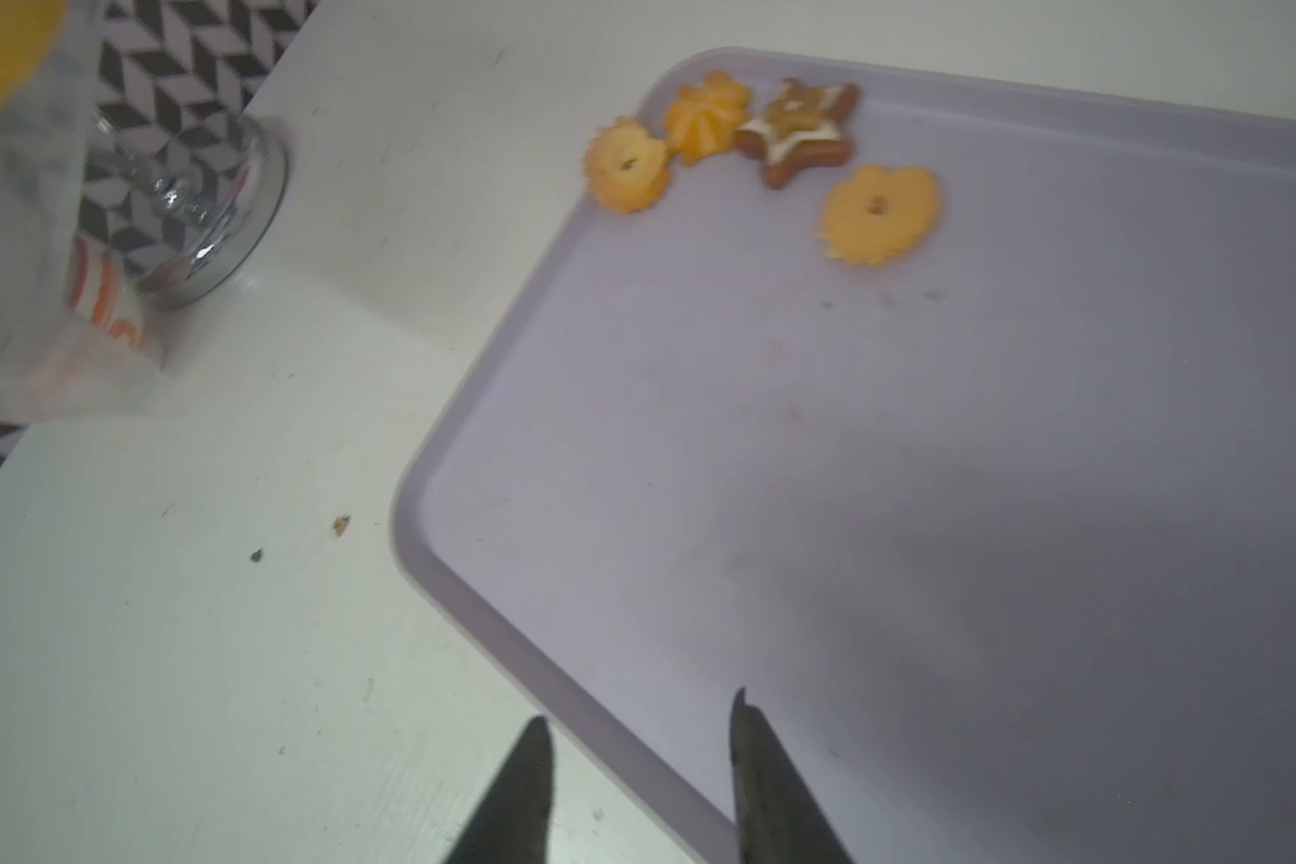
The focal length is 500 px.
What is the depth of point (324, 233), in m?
0.326
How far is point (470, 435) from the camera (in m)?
0.235
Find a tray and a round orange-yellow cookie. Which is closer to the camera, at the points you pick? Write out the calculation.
Tray: at (918, 496), depth: about 16.7 cm
Round orange-yellow cookie: at (883, 208), depth: about 19.6 cm
Depths: 16.7 < 19.6
Closer: tray
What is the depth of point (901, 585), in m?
0.160
